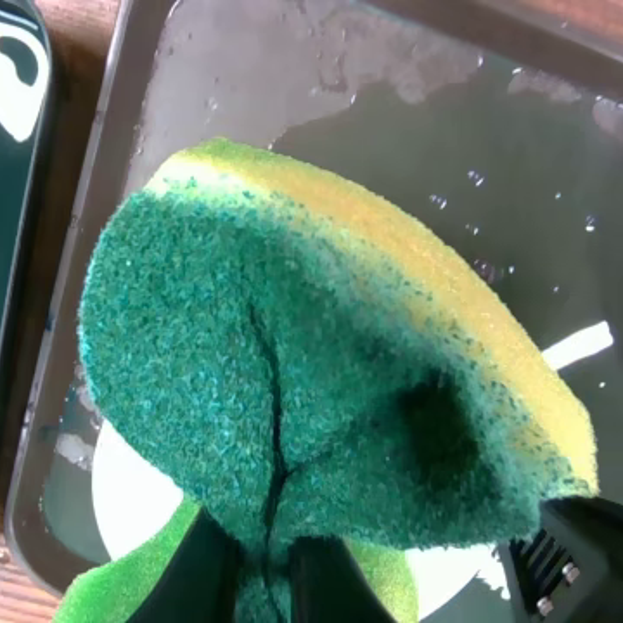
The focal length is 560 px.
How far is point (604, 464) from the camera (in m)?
0.271
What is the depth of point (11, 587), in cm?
27.1
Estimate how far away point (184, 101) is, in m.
0.212
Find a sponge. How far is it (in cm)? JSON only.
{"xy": [322, 378], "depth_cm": 6.9}
